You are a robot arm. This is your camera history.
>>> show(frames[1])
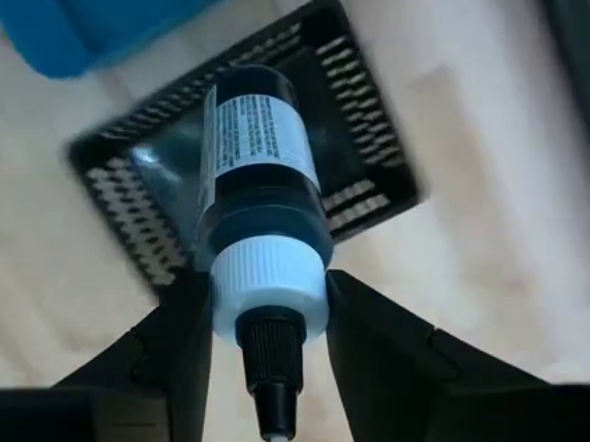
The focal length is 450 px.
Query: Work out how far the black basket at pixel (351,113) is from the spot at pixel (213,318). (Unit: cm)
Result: 19.3
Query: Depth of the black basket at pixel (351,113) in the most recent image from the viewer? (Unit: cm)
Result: 26.3
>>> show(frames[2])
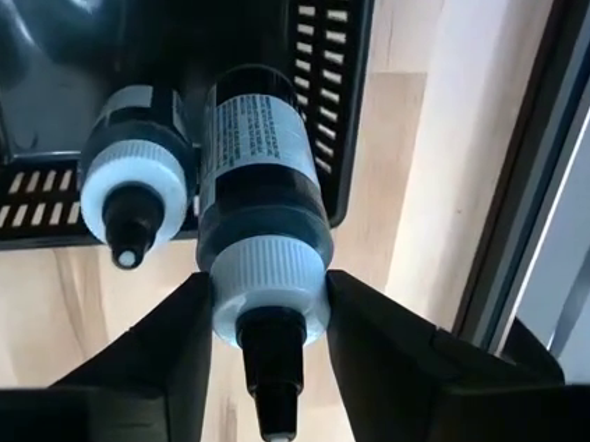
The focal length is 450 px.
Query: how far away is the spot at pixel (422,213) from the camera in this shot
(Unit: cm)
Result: 26.0
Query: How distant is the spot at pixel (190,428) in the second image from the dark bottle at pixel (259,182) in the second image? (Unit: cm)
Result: 5.8
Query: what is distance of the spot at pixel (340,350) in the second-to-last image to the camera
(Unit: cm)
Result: 9.4
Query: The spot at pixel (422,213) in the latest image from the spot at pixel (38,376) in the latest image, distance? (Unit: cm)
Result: 24.0
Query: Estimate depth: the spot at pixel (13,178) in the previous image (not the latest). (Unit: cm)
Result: 26.8
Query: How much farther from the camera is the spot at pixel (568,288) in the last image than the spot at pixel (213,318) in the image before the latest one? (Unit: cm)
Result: 153.0
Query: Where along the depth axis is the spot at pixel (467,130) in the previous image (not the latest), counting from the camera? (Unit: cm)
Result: 29.1
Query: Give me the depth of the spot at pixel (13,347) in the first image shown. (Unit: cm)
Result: 30.0
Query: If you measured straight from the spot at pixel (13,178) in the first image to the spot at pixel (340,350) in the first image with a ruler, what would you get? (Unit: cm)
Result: 26.2
